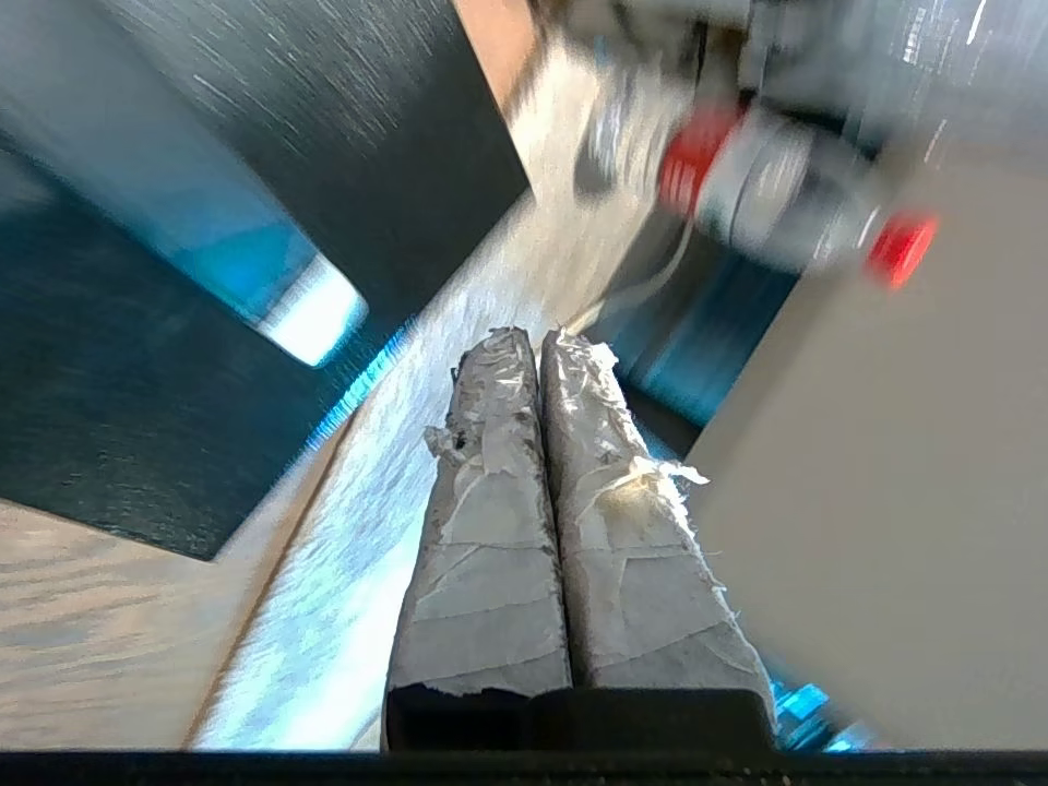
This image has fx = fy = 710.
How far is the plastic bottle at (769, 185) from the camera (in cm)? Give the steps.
Physical size ≈ 20.3 cm
Edge pixels: (601, 107), (922, 256)
Size in the image = √((922 - 601)² + (256 - 107)²) = 354 px
Depth = focal length · physical size / size in the image = 710 · 20.3 / 354 = 40.7 cm
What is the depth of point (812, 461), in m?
0.50
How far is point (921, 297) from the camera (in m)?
0.45
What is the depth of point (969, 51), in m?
0.29
